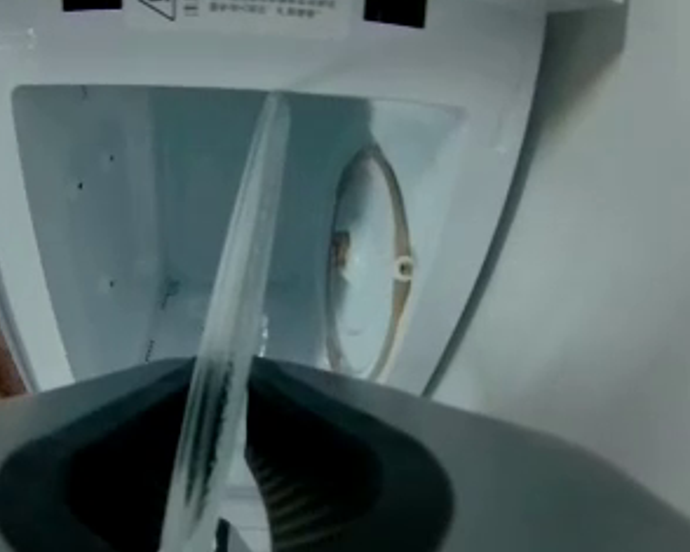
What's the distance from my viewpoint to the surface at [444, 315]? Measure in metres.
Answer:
0.205 metres
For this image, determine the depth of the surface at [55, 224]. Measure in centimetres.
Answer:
12.6 centimetres
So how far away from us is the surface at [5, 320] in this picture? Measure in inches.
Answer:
5.0 inches
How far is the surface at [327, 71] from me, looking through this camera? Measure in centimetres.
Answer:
10.7 centimetres
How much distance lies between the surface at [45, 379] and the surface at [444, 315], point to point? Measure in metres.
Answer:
0.223 metres
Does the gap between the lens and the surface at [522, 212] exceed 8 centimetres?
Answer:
yes
